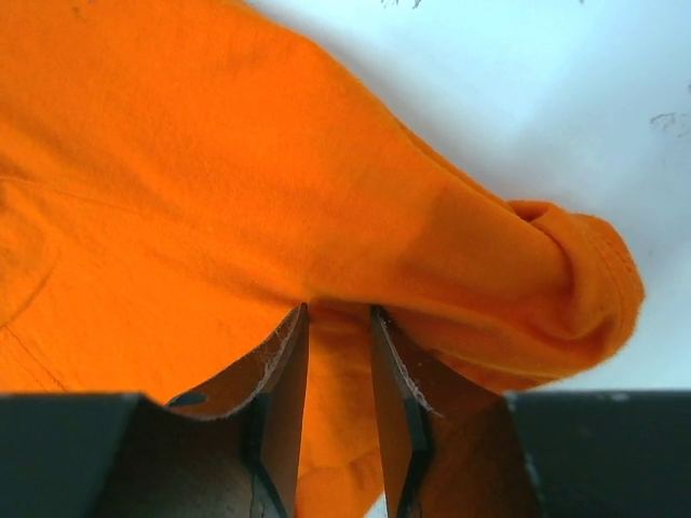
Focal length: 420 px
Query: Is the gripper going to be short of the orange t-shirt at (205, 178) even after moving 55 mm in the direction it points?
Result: No
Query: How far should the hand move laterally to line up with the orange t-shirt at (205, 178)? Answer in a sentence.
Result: The left/right gap between the gripper fingers and the orange t-shirt at (205, 178) measures 0.046 m left.
